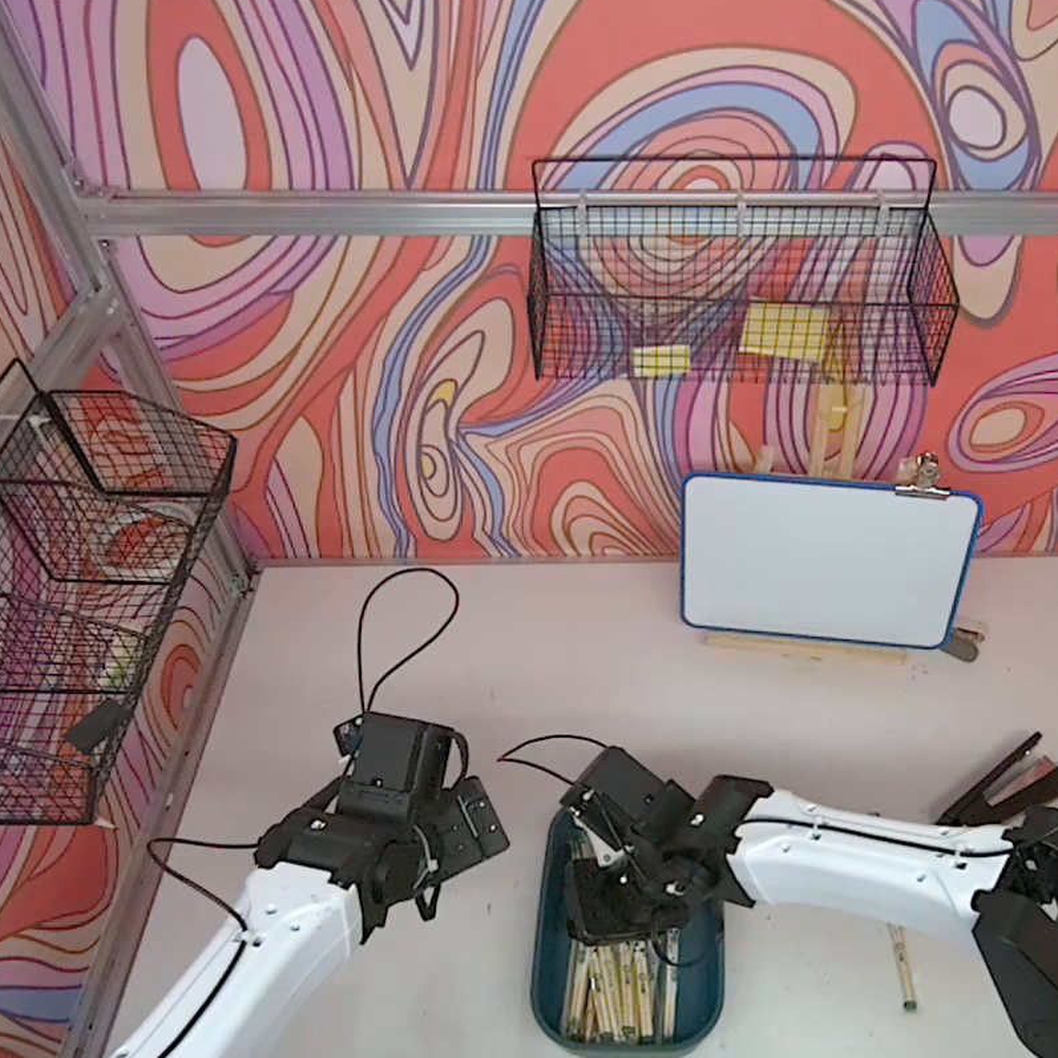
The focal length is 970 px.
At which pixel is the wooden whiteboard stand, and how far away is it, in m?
(834, 433), 0.936 m
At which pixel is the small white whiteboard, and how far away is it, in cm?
(846, 560), 99.9 cm
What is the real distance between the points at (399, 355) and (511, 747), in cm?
48.5
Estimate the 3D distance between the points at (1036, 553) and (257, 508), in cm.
98.7
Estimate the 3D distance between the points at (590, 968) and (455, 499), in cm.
60.5
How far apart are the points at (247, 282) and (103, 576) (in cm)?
34.4
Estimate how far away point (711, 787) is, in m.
0.688
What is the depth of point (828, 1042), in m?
0.867
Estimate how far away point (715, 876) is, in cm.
64.5
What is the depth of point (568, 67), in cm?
84.1
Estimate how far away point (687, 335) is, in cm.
103.9
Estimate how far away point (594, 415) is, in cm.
111.1
